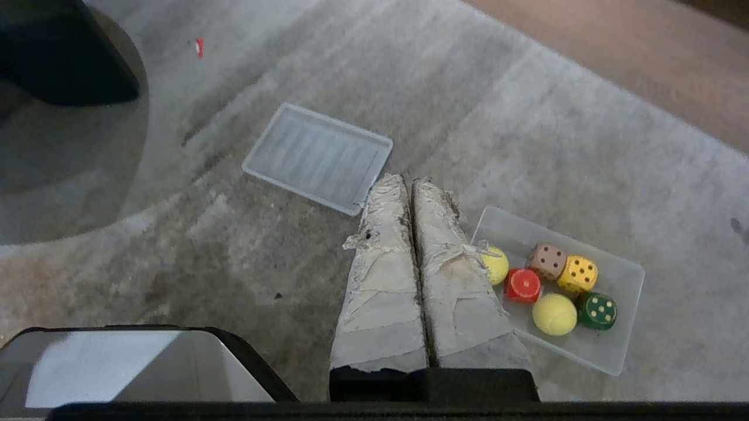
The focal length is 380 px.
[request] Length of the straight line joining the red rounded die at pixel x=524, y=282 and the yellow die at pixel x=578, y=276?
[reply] 0.090 meters.
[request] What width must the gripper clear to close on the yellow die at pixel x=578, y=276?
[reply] 0.054 meters.
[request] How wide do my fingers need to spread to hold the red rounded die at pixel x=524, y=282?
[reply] 0.056 meters.
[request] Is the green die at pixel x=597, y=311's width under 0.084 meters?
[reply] Yes.
